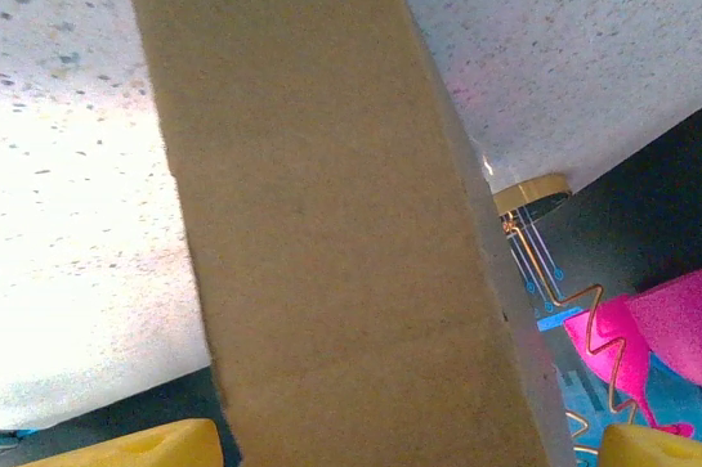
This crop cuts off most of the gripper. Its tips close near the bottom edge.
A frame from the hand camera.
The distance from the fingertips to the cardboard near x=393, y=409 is 1.9 cm.
